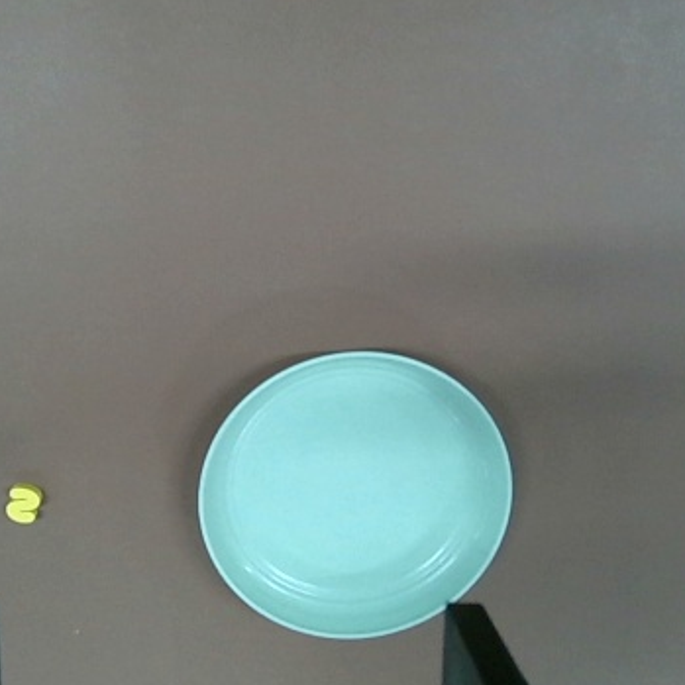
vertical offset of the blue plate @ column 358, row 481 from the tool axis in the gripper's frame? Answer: down: 2.7 in
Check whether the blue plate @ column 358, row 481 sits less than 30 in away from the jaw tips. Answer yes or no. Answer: yes
